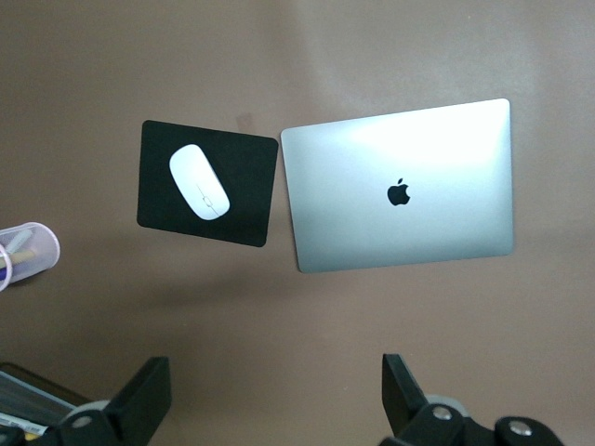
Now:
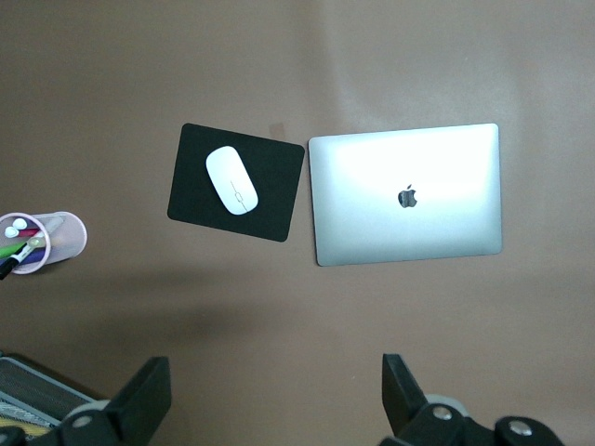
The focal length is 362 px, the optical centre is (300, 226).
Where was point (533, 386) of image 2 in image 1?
[550, 400]
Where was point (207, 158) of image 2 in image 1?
[171, 158]
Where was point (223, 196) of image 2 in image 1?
[191, 201]
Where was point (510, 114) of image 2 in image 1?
[526, 85]
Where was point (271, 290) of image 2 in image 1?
[252, 298]
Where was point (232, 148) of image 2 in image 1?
[197, 146]
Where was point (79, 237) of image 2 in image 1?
[52, 248]
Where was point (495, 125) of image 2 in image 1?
[505, 101]
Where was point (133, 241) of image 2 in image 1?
[105, 250]
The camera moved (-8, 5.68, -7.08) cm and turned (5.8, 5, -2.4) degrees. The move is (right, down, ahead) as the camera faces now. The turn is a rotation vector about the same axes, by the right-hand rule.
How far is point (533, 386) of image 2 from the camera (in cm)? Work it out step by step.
In image 1: (550, 400)
Lens distortion: small
With the camera's turn undone = (550, 400) rotated by (-5.8, -5, 2.4) degrees = (510, 446)
Parallax in y = 446 − 386 = 60 px
Pixels from centre = 446 − 226 = 220 px
Depth = (focal length × move down − pixels from centre × move ahead) ÷ parallax = (362 × 5.68 − 220 × (-7.08)) ÷ 60 = (2056.16 − (-1557.6)) ÷ 60 = 3613.76 ÷ 60 = 60.2 cm
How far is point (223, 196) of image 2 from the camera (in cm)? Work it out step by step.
In image 1: (191, 201)
Lens distortion: small
With the camera's turn undone = (191, 201) rotated by (-5.8, -5, 2.4) degrees = (156, 232)
Parallax in x = 156 − 223 = -67 px
Pixels from centre = 156 − 300 = -144 px
Depth = (focal length × move right − pixels from centre × move ahead) ÷ parallax = (362 × (-8) − (-144) × (-7.08)) ÷ (-67) = (-2896 − 1019.52) ÷ (-67) = -3915.52 ÷ (-67) = 58.4 cm
